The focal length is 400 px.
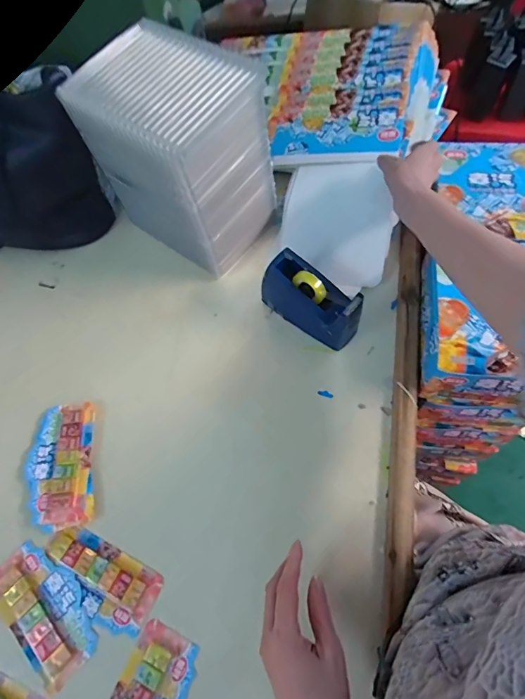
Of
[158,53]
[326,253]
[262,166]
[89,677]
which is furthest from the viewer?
[326,253]

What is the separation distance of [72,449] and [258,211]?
1.370 ft

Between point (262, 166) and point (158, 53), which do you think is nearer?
point (158, 53)

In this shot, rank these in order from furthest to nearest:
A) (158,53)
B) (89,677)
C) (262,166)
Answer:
(262,166)
(158,53)
(89,677)

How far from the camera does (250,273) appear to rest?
2.022ft

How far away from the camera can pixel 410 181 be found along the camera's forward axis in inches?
18.74

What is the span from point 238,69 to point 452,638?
0.573 m

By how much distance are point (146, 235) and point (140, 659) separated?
0.565 metres

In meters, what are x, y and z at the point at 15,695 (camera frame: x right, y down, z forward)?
(-0.249, 0.349, 0.408)

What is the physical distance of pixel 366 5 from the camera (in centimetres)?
80.3

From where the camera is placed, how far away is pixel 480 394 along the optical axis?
0.492 meters

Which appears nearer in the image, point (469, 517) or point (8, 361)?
point (469, 517)

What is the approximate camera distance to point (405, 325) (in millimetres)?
539

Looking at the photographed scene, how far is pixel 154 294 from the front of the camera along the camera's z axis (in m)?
0.633

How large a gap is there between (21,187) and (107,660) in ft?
1.861

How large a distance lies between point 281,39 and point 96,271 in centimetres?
51.3

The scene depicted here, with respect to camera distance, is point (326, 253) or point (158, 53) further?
point (326, 253)

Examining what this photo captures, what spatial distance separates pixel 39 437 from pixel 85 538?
0.142 meters

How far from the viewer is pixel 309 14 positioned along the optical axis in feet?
3.179

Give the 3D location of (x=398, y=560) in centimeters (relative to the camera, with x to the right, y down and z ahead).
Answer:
(14.3, 22.2, 42.4)

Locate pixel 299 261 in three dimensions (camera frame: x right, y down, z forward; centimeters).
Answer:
(4.8, -11.5, 52.5)

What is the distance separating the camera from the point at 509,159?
23.73 inches

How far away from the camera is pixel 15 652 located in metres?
0.423
